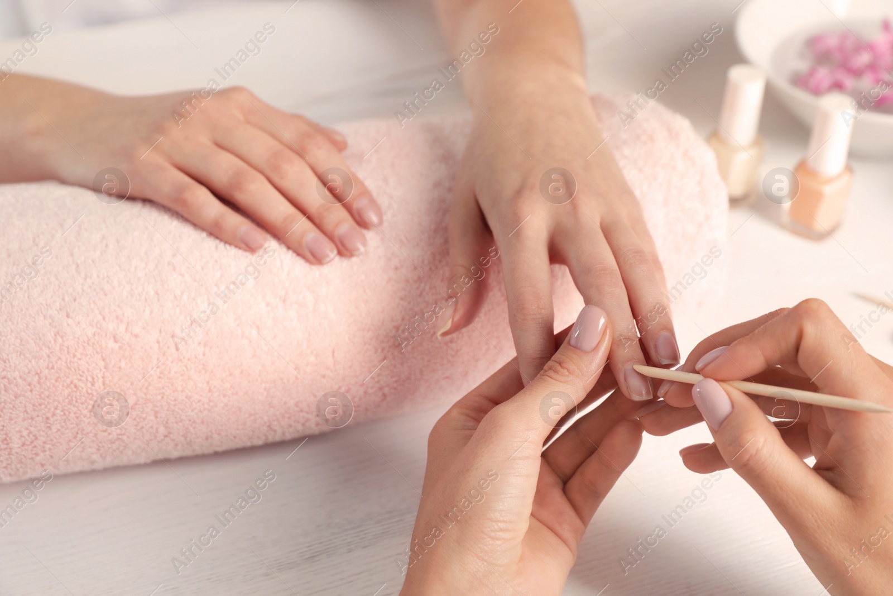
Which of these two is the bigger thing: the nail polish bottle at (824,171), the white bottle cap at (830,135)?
The nail polish bottle
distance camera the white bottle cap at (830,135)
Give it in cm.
About 47.8 cm
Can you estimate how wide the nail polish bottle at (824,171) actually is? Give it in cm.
About 2.6 cm
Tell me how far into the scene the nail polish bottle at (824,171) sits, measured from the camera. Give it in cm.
About 49.2 cm
